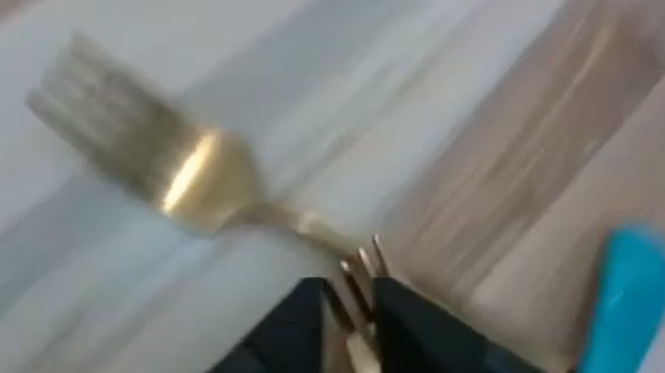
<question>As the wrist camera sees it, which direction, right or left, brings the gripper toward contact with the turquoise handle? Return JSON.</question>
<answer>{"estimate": "right"}</answer>
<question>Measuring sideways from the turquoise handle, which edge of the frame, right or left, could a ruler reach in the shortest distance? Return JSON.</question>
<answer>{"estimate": "right"}</answer>
